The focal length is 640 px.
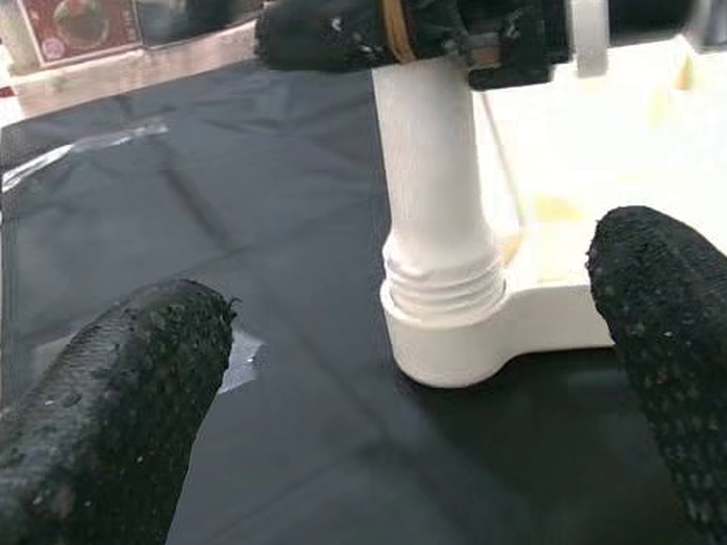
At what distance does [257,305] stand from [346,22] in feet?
0.649

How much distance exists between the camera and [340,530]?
23.6 centimetres

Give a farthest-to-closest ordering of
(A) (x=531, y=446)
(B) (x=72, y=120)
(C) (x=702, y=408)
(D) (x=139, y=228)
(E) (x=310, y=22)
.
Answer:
(B) (x=72, y=120) → (D) (x=139, y=228) → (A) (x=531, y=446) → (E) (x=310, y=22) → (C) (x=702, y=408)

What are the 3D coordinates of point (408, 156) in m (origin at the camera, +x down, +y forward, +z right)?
(-0.043, 0.236, 0.017)

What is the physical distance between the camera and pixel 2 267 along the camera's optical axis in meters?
0.449

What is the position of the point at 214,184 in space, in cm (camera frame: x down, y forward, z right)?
(-7.1, 50.9, -11.8)

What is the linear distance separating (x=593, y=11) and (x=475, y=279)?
11.4 cm

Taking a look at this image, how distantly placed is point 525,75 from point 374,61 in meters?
0.048

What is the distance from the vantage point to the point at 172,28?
42.71 inches

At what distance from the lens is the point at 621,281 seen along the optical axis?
3.44 inches

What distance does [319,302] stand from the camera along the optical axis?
356 millimetres

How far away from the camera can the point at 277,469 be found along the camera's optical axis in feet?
0.862

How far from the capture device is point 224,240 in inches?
16.92

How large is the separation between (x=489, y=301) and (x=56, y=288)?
0.930 ft

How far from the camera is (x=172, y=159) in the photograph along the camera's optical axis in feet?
1.872

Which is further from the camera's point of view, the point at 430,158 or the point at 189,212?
the point at 189,212

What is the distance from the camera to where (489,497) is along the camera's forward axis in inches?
9.41

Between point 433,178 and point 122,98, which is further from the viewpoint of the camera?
point 122,98

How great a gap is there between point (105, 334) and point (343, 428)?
21.2 centimetres

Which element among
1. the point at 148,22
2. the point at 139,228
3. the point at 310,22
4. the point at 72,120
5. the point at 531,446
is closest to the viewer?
the point at 310,22

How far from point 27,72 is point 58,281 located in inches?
30.59

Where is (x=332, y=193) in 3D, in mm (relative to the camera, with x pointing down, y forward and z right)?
(-58, 466, -22)
